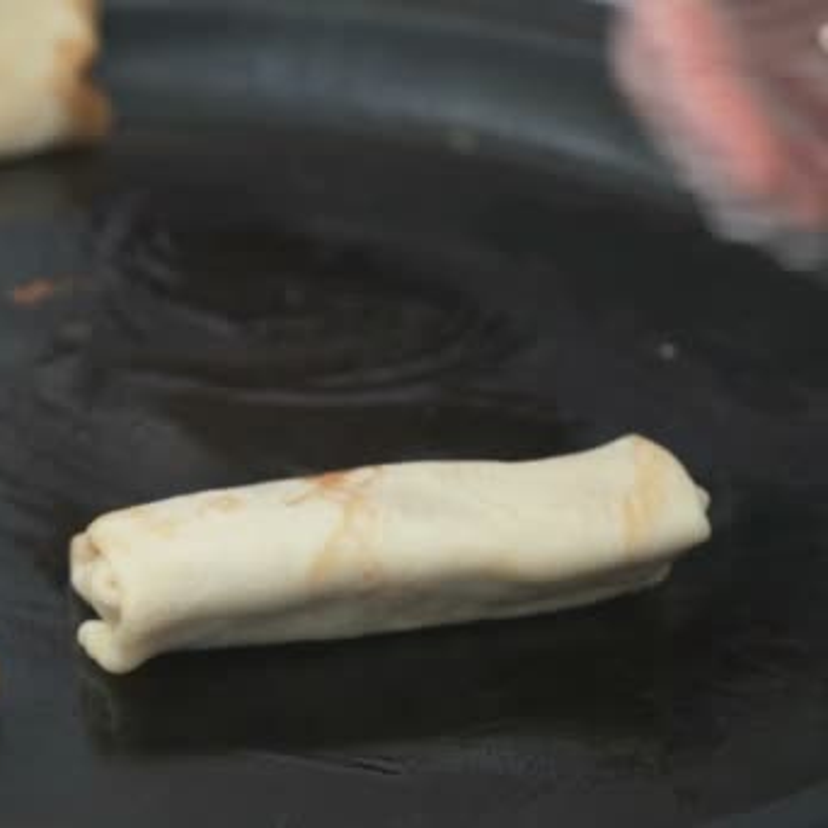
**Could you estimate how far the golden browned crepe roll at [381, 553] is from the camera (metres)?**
Approx. 0.518m

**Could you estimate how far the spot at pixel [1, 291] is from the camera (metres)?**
Approx. 0.631m

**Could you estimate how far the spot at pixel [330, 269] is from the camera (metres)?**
Approx. 0.642m

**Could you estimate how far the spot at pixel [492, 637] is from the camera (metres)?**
Approx. 0.532m

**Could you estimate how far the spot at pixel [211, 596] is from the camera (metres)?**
Approx. 0.512m

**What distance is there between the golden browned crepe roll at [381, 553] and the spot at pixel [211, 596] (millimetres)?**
Approx. 32mm

